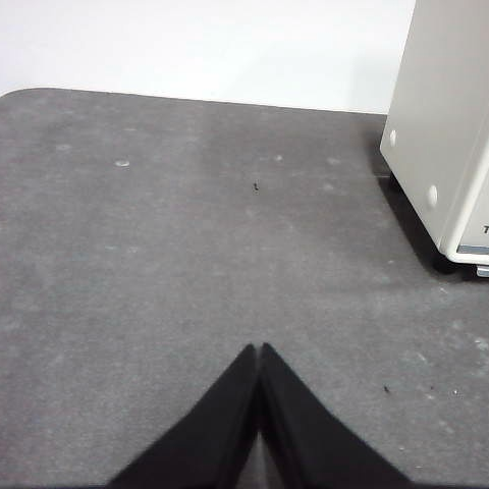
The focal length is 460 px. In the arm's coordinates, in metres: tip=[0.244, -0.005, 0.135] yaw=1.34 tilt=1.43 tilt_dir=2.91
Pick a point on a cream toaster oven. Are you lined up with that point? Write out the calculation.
Cream toaster oven: pixel (479, 143)
Spot straight below the gripper: below the image
Gap right in the image ≈ 0.138 m
Gap up in the image ≈ 0.198 m
Image right, in the arm's axes = (cos(yaw), sin(yaw)) = (cos(1.34), sin(1.34)) = (0.229, 0.973)
Image up, in the arm's axes = (-sin(yaw), cos(yaw)) = (-0.973, 0.229)
Move = gap right · image right + gap up · image up = 0.138 · (0.229, 0.973) + 0.198 · (-0.973, 0.229) = (-0.161, 0.180) m
Goal = tip + move = (0.244, -0.005) + (-0.161, 0.180) = (0.083, 0.175) m
Distance to move = √((-0.161)² + 0.180²) = 0.241 m
Lined up (within 0.02 m)? 0.241 ≥ 0.02, so no
